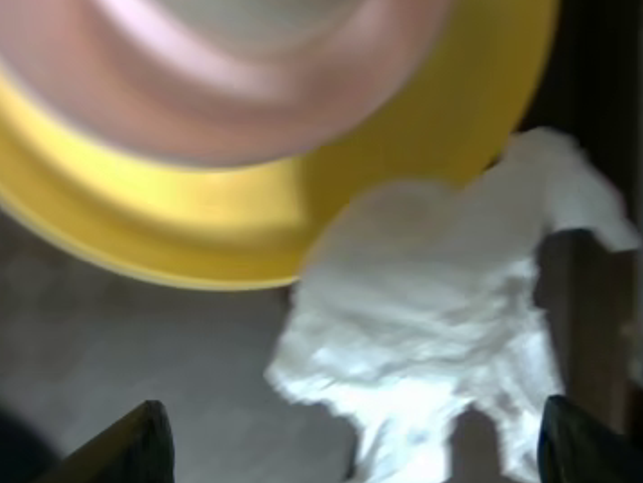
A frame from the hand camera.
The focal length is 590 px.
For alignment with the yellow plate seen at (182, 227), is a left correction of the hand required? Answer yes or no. Yes
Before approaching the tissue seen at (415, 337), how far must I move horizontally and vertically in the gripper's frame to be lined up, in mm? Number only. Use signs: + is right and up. (19, -20)
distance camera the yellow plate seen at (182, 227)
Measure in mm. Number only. 179
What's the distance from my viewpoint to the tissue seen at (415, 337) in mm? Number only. 160
